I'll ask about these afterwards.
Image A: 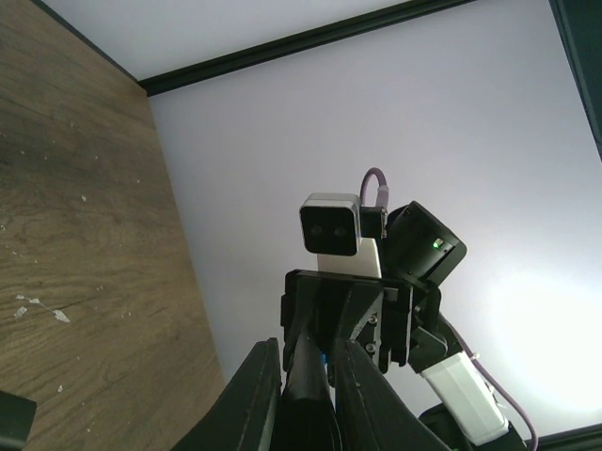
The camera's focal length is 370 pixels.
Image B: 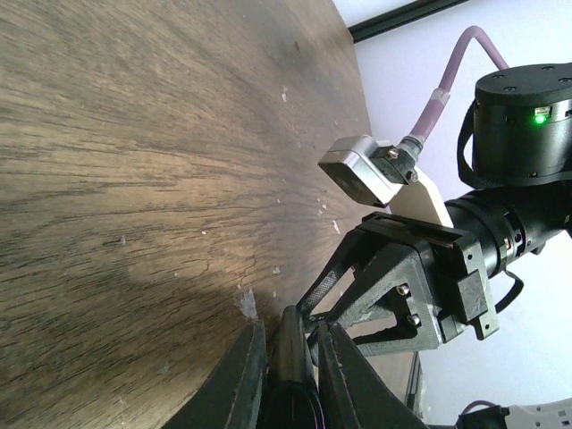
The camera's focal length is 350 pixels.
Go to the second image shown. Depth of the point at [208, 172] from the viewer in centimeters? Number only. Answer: 18.1
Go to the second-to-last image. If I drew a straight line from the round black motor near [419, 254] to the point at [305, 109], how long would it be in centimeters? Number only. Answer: 59.6
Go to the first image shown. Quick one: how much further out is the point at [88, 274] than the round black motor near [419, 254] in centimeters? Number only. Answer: 11.6
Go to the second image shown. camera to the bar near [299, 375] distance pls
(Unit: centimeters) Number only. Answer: 6.4
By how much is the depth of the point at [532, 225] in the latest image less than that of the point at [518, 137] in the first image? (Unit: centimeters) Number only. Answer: 59.1
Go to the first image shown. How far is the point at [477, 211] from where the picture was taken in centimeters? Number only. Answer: 81.8
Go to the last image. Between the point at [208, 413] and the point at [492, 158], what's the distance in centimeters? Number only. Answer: 22.6
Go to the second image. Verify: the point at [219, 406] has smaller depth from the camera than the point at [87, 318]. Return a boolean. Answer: True
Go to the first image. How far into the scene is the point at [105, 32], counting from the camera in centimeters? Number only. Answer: 64.3
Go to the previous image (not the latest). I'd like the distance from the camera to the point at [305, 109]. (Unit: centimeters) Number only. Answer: 83.9
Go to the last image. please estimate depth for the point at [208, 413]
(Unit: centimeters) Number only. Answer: 5.2
